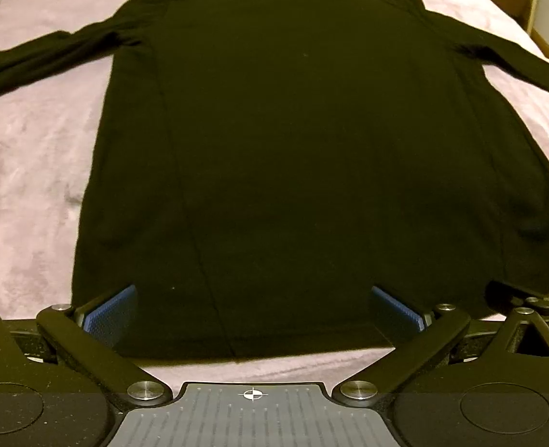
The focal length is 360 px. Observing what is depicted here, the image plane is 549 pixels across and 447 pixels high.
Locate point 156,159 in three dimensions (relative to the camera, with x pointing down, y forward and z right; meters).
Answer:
(-0.050, 0.273, -0.094)

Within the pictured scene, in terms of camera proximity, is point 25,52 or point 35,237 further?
point 25,52

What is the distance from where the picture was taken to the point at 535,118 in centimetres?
35.5

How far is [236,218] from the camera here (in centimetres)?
26.2

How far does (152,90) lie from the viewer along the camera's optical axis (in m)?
0.311

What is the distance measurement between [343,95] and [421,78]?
112 millimetres

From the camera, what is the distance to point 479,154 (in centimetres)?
31.3

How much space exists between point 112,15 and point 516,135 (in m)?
0.544

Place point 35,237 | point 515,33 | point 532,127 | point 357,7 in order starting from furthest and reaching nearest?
point 515,33 → point 357,7 → point 532,127 → point 35,237

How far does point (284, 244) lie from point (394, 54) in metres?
0.283

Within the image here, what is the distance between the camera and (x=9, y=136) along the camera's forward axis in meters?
0.282

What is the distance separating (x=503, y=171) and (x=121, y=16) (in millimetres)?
502

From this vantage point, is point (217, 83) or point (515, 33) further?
point (515, 33)

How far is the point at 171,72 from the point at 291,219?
7.67 inches

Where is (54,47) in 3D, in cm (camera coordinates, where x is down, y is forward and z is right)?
(-20.4, 33.0, -25.7)

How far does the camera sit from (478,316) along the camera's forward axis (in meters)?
0.255

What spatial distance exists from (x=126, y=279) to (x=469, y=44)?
0.504 metres

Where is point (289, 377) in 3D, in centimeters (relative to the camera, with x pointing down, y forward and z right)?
(10.5, 23.1, 1.1)

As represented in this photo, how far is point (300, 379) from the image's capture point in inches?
9.08

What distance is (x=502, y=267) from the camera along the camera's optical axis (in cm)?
27.1

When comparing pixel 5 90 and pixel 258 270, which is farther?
pixel 5 90

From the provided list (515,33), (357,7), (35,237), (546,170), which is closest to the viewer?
(35,237)

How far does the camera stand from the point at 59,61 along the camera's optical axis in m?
0.327
